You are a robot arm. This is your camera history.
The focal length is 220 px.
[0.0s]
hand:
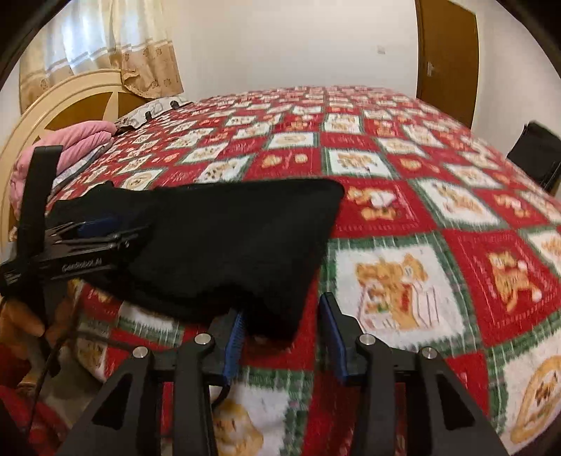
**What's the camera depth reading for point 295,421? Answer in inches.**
3.1

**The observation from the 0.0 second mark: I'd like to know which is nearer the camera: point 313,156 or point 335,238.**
point 335,238

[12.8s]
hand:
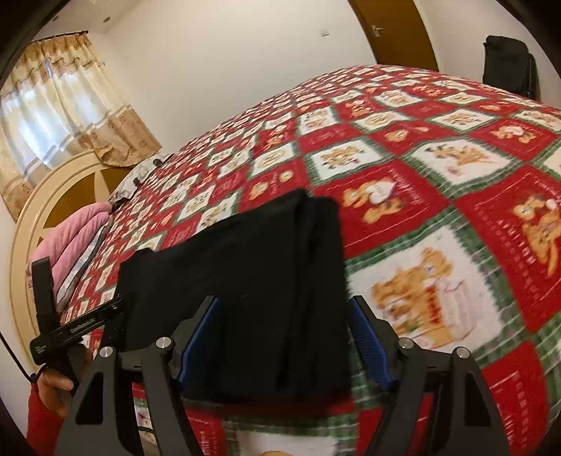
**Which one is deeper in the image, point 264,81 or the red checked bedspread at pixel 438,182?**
point 264,81

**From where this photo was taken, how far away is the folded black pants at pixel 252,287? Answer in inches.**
5.2

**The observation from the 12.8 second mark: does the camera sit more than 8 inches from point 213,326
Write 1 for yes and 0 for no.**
0

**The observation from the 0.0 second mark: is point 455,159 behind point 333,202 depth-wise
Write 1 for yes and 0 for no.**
1

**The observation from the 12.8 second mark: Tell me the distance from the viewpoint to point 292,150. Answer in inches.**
12.7

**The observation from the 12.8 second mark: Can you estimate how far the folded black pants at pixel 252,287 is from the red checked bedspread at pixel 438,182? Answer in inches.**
6.0

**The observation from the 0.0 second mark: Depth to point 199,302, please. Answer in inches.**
4.9

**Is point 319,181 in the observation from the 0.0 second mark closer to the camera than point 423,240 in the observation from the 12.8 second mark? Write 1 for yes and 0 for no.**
0

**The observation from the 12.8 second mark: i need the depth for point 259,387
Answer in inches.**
3.7

